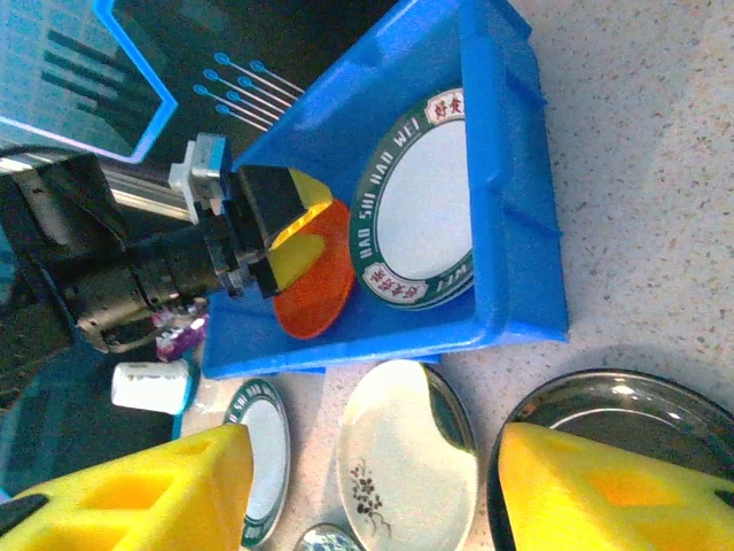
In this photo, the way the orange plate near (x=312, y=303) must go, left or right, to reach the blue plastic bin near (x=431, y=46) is right.
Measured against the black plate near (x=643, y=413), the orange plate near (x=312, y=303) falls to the left in the image.
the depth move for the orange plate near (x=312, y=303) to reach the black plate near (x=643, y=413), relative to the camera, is closer
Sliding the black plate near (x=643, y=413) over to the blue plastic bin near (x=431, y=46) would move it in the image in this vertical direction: up.
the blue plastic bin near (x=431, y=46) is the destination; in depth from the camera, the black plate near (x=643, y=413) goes farther
